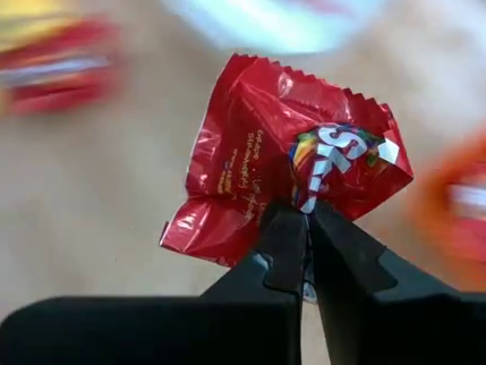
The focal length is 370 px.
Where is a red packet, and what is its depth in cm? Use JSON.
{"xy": [298, 145], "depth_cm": 10.8}
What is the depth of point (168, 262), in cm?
23.2
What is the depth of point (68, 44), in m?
0.254
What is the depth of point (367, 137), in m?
0.116
